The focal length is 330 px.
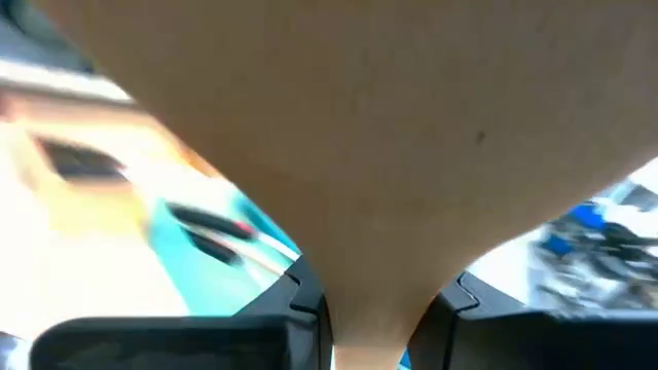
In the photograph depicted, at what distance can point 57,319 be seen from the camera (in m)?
0.284

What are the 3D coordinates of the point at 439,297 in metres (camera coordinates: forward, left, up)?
(0.066, -0.020, -0.022)

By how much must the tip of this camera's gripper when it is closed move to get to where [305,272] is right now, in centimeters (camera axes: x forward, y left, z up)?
(-3.4, 1.8, -0.1)

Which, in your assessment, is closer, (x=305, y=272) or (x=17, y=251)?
(x=305, y=272)

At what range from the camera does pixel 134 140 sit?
56.0 cm

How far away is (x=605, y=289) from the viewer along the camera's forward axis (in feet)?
11.279

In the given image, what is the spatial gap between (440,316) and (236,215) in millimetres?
448

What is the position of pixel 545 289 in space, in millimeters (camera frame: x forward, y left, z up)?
(3955, -2484, -1230)

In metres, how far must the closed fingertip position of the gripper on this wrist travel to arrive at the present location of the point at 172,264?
0.353

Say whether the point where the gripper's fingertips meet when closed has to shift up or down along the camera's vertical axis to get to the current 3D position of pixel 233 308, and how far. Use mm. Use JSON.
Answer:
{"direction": "down", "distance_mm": 121}

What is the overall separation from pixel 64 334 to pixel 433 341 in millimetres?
61

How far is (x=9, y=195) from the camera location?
365 millimetres

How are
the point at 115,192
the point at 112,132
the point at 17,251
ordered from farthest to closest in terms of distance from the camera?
1. the point at 112,132
2. the point at 115,192
3. the point at 17,251

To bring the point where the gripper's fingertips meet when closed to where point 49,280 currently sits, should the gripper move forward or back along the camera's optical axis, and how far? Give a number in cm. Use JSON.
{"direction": "forward", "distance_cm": 20.0}

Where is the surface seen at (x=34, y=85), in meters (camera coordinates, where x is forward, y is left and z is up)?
(0.561, 0.515, 0.171)

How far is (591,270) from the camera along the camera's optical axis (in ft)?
12.541

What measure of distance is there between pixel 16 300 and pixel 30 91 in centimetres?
42.4

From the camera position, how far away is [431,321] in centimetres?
6.8

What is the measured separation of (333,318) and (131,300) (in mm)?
336

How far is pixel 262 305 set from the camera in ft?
0.200

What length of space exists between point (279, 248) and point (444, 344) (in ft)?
1.357

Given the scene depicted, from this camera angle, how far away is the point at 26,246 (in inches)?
12.80

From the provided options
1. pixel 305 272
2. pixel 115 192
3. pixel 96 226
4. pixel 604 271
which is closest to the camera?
pixel 305 272

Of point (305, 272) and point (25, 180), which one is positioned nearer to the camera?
point (305, 272)

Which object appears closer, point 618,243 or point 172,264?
point 172,264

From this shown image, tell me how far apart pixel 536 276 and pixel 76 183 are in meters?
4.819

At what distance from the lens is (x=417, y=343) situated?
0.251 feet
